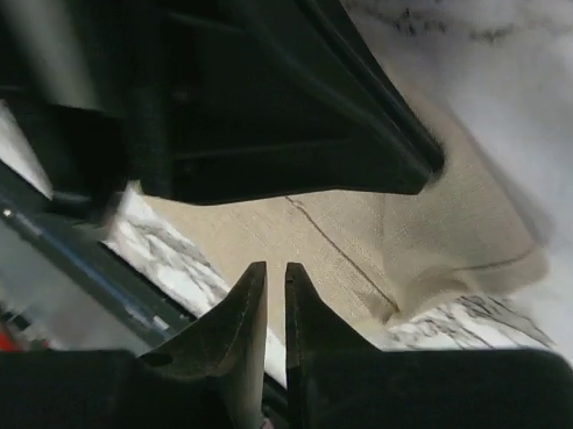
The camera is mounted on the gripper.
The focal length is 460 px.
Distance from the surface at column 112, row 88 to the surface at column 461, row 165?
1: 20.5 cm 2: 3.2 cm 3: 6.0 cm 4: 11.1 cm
4

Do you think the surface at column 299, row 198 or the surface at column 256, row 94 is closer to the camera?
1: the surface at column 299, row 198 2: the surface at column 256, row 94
2

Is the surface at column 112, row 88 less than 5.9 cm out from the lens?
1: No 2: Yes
1

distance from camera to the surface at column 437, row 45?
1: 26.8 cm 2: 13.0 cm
2

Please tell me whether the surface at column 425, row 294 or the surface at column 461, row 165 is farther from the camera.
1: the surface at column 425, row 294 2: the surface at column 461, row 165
1

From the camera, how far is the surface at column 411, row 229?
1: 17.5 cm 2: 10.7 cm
1

